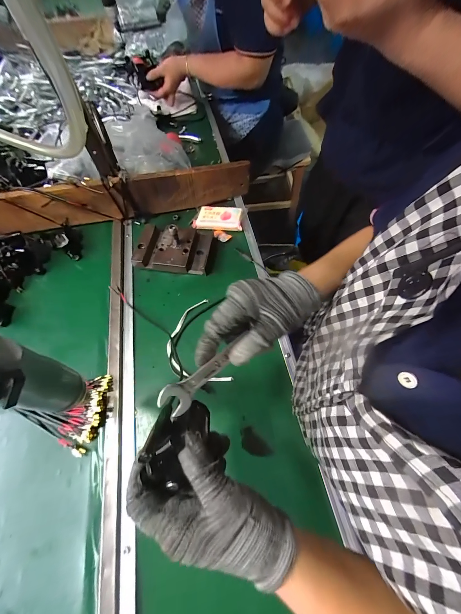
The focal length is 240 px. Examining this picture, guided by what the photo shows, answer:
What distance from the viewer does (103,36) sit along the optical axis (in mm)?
954

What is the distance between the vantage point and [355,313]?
23.5cm

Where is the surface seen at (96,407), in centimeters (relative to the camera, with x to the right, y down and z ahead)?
(-19.1, 14.4, 34.8)

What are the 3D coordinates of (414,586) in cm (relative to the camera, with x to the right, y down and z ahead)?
(11.1, 16.8, 14.6)

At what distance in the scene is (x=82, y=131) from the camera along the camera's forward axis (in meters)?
0.401

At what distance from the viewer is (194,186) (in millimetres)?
517

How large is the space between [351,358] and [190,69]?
837 millimetres

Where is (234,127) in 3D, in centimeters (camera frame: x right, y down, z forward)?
(1.3, -60.4, 82.0)

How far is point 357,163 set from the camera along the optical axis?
15.72 inches

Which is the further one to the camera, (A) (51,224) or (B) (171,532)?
(A) (51,224)

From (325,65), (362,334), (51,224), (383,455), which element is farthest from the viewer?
(325,65)

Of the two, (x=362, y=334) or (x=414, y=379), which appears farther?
(x=362, y=334)

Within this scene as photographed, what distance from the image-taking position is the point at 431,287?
0.569 feet

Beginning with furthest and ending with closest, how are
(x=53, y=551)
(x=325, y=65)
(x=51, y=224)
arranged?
(x=325, y=65) > (x=51, y=224) > (x=53, y=551)

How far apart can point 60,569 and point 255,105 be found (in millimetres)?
1106

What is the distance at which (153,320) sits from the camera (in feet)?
1.430

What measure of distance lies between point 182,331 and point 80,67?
42.05 inches

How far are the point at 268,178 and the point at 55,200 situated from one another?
1.044 meters

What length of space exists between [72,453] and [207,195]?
52.5 cm

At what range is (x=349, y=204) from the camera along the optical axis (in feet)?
1.695

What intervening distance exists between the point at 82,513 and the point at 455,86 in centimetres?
64.8

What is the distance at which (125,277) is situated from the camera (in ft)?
1.611
